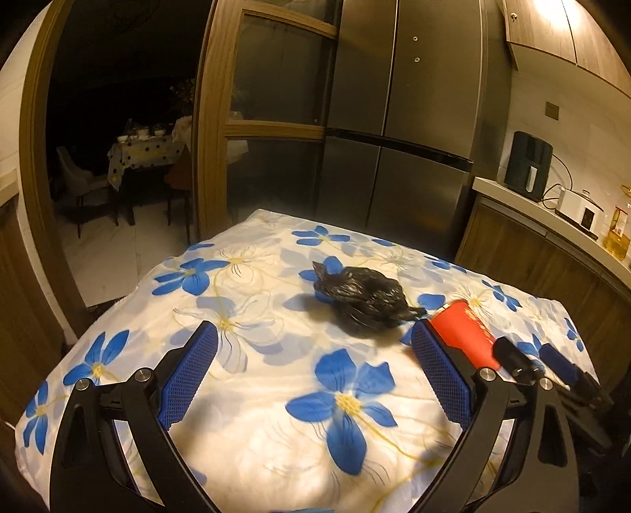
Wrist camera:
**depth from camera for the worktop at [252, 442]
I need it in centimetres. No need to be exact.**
13 cm

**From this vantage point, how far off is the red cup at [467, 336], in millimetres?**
178 mm

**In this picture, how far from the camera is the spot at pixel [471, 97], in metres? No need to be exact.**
0.53 m

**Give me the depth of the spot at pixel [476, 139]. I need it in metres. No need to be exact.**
0.61 m

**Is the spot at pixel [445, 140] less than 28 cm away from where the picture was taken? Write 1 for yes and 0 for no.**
0

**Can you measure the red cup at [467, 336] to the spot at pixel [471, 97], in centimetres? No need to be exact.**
78 cm

